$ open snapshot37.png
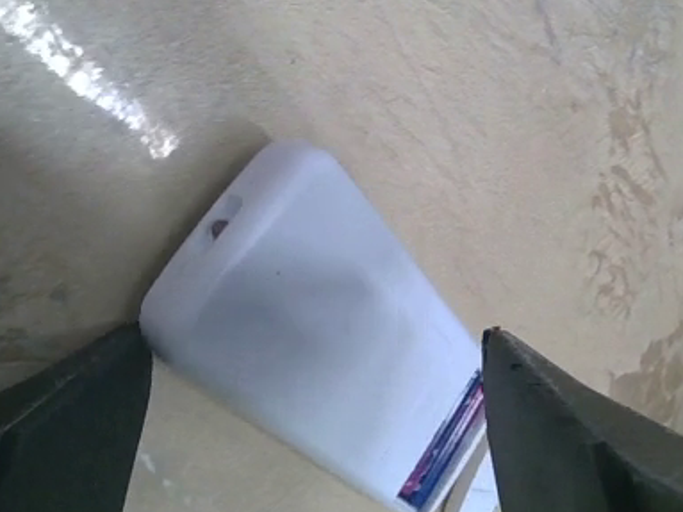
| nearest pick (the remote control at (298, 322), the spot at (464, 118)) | The remote control at (298, 322) |
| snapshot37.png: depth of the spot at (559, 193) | 237 mm |
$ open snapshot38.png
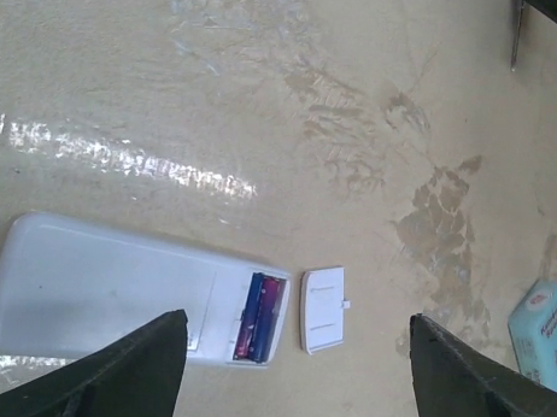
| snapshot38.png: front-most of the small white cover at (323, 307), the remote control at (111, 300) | The remote control |
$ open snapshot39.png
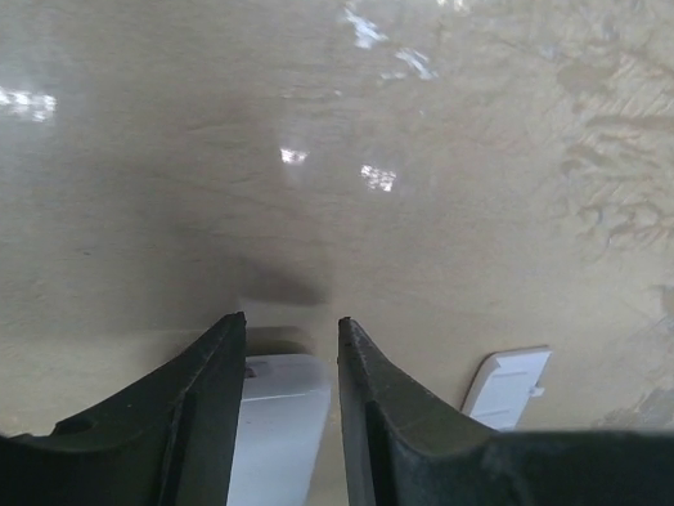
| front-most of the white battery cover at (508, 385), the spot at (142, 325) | The spot at (142, 325) |
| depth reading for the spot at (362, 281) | 160 mm |
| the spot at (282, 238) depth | 143 mm |
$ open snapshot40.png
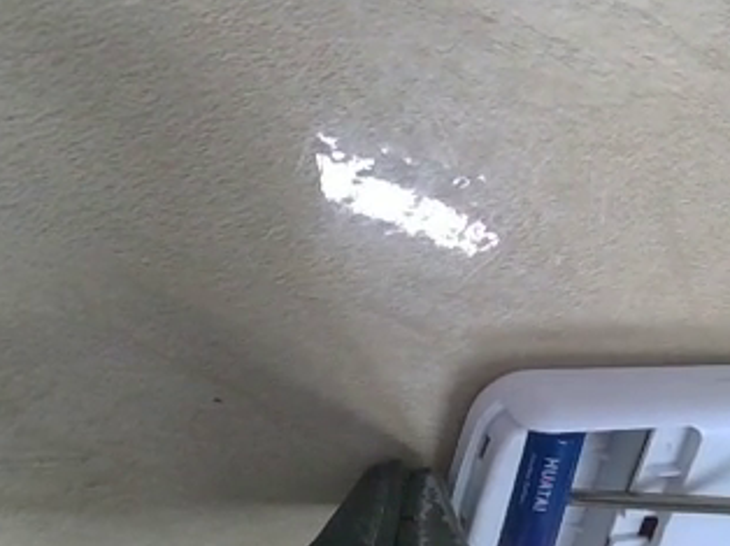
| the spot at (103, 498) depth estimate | 136 mm |
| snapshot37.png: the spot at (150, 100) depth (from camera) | 138 mm |
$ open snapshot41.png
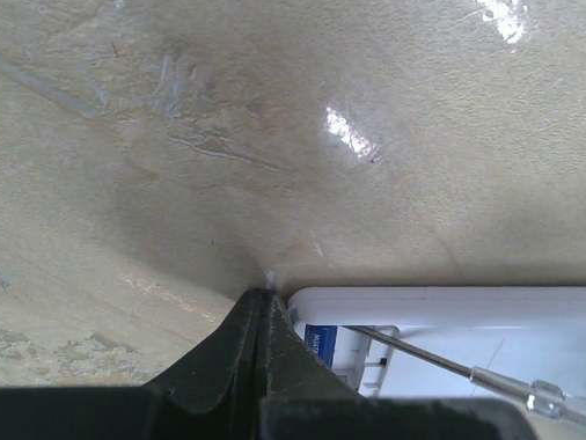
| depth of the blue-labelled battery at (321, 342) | 145 mm |
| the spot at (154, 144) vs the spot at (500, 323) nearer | The spot at (154, 144) |
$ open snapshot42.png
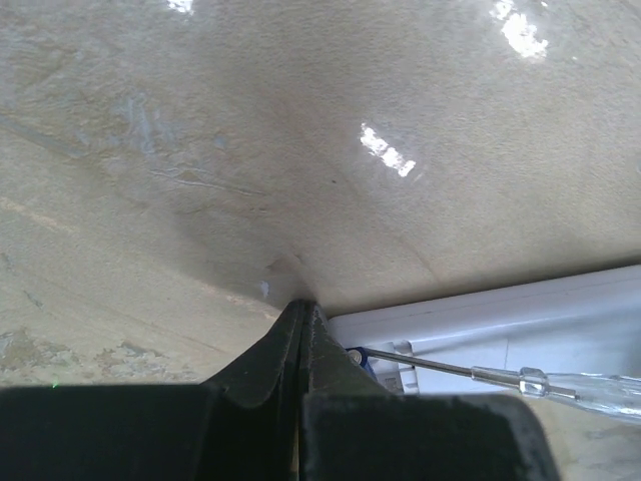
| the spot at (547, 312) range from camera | 138 mm |
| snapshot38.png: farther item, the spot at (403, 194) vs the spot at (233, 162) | The spot at (403, 194) |
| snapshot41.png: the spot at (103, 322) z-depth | 152 mm |
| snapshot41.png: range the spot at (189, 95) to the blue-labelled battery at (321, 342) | 87 mm |
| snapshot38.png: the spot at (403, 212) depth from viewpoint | 322 mm |
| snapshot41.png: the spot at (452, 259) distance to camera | 142 mm |
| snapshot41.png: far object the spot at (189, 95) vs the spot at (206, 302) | The spot at (206, 302) |
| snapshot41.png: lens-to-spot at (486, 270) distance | 147 mm |
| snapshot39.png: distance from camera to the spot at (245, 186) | 131 mm |
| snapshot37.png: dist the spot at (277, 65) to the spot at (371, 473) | 109 mm |
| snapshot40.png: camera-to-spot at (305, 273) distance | 125 mm |
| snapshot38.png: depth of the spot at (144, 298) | 202 mm |
